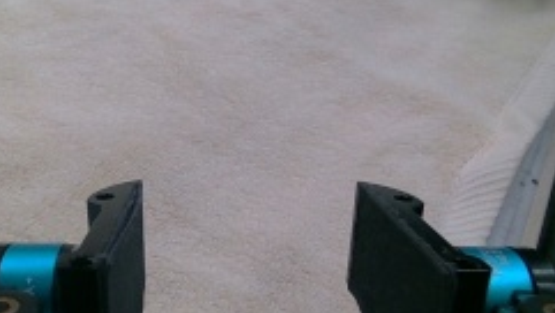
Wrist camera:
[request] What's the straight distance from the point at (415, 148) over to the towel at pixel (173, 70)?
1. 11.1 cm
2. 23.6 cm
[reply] 1.
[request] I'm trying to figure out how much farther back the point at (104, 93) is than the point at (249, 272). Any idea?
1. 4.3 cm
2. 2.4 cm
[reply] 1.
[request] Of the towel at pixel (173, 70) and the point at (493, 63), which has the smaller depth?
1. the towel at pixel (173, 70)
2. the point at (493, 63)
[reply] 1.
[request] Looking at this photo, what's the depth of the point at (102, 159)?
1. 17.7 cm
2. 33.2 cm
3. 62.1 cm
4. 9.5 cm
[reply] 1.
